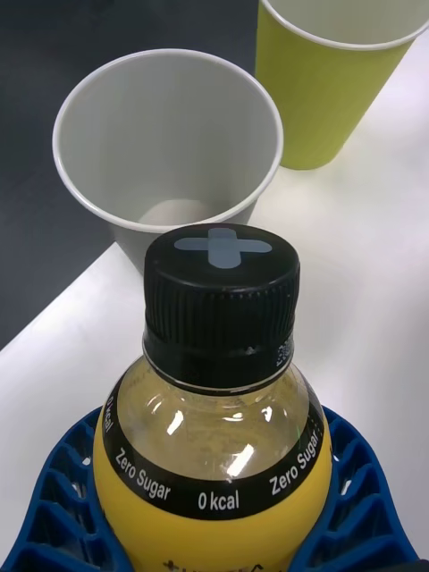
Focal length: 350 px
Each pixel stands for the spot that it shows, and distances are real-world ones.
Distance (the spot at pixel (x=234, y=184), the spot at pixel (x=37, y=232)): 3.7 ft
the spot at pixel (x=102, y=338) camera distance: 1.6 ft
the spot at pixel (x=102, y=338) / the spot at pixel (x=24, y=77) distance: 5.7 ft
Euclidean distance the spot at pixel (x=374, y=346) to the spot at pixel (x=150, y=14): 6.8 ft
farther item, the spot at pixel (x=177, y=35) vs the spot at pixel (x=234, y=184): the spot at pixel (x=177, y=35)
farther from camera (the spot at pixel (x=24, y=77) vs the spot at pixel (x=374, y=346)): the spot at pixel (x=24, y=77)
